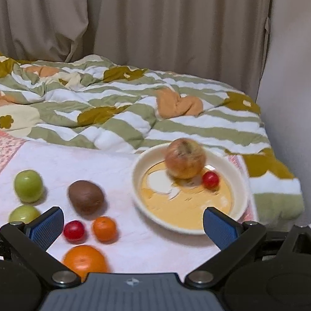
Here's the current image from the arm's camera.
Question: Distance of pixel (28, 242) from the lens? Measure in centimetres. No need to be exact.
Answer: 7 centimetres

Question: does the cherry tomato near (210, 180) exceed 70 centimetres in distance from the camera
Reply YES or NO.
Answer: NO

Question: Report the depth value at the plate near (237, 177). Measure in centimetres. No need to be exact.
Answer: 40 centimetres

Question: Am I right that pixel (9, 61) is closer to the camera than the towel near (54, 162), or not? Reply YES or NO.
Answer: NO

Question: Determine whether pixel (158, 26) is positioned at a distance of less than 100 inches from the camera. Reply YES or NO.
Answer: YES

